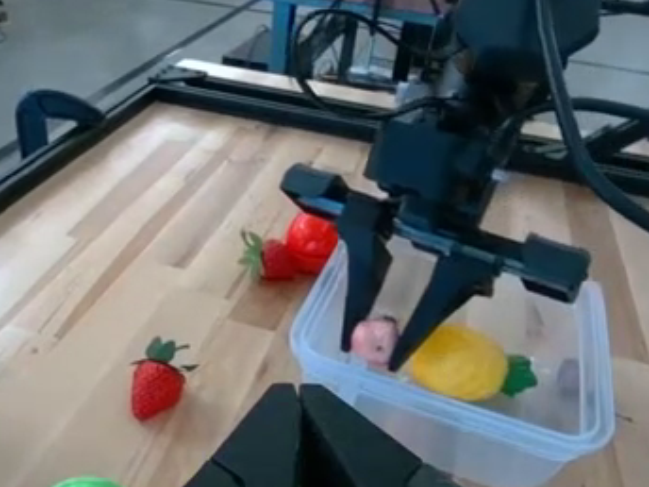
For a robot that picked up the strawberry seen at (159,380), which way would it carry it to reach the yellow lemon seen at (459,363), left or right in the frame? Return JSON.
Answer: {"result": "right"}
i'm wondering: would 30 cm forward take the fingertips past the strawberry seen at (159,380)? Return JSON.
Answer: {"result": true}
Would the fingertips stop short of the yellow lemon seen at (459,363) with the gripper advancing 10 cm? Return JSON.
Answer: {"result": true}
